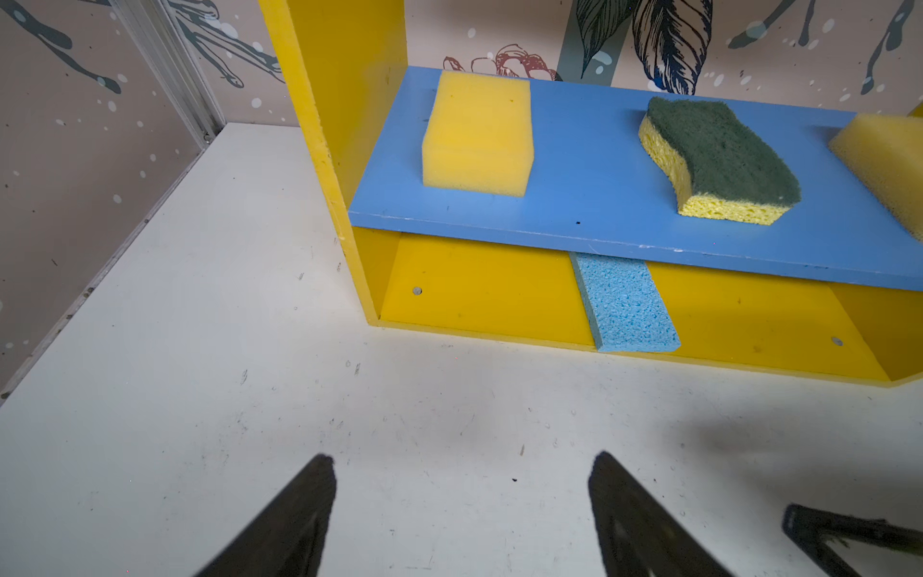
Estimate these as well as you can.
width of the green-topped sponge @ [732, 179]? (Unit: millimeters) about 73mm
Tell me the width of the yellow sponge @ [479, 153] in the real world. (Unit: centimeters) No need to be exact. about 7cm
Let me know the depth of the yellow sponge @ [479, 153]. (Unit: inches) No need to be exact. about 8in
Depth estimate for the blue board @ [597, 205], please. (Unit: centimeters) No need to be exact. about 22cm
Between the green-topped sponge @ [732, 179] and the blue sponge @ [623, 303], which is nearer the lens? the green-topped sponge
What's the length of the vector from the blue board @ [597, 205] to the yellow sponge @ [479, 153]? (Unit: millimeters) about 89mm
